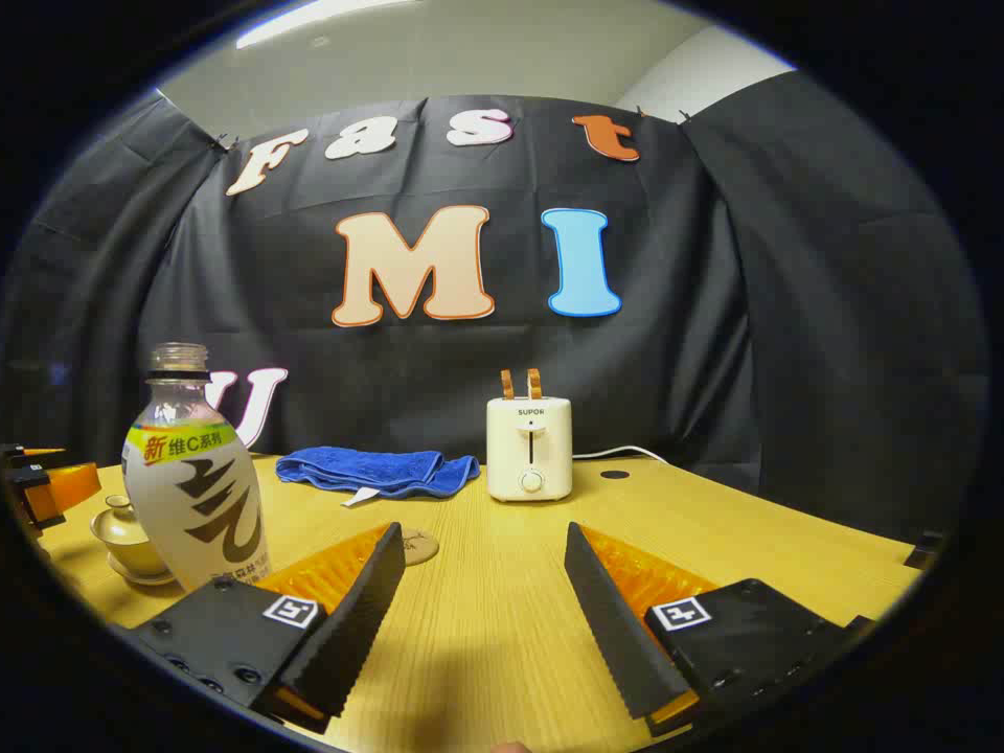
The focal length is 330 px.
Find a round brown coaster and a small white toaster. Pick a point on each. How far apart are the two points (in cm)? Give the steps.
Round brown coaster: pixel (418, 542), depth: about 35.9 cm
Small white toaster: pixel (529, 425), depth: about 51.7 cm
Offset in the image plane: about 20.8 cm
Depth offset = 51.7 - 35.9 = 15.8 cm
Total distance = sqrt(offset in the image plane^2 + depth offset^2) = sqrt(20.8^2 + 15.8^2) = 26.1 cm
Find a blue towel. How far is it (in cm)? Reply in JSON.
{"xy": [404, 474], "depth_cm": 59.9}
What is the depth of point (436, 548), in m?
0.35
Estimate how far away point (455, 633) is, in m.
0.19
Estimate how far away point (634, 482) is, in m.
0.60
